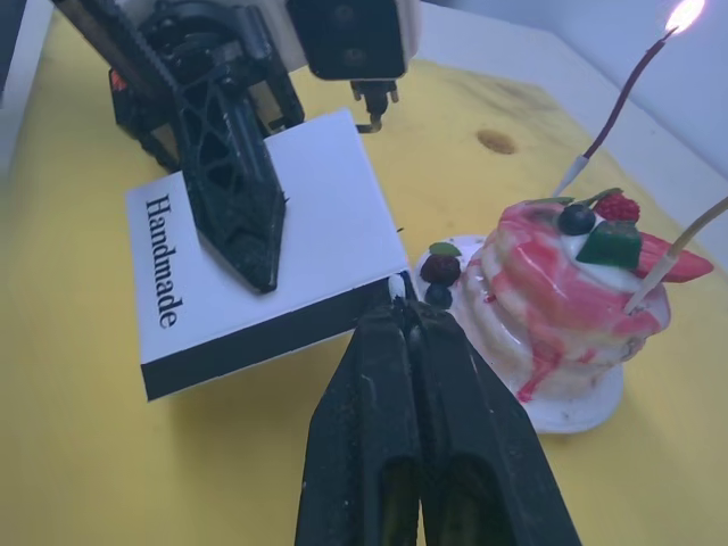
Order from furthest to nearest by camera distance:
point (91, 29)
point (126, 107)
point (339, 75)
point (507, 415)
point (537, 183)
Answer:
point (537, 183)
point (339, 75)
point (126, 107)
point (91, 29)
point (507, 415)

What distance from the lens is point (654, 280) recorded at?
168mm

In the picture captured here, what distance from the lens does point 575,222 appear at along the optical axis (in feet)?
0.61

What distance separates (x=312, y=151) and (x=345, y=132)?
0.01m

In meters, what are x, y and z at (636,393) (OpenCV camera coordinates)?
(0.152, 0.067, 0.245)

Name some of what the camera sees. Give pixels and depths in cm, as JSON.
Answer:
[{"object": "short dark match", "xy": [396, 284], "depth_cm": 12.0}]

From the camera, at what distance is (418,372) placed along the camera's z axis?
72mm

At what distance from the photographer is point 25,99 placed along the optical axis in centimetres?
25.1

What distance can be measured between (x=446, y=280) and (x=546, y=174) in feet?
0.69

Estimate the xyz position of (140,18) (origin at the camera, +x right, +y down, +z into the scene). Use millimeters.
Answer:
(-76, -86, 148)

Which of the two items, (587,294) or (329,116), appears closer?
(329,116)

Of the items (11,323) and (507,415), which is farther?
(11,323)

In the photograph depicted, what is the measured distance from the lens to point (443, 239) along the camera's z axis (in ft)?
0.91

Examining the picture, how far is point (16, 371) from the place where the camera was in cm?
15.5

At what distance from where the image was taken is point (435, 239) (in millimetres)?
275

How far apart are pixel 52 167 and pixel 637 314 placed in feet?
0.93

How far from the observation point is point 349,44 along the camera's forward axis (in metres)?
0.17

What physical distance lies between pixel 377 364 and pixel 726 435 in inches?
10.85
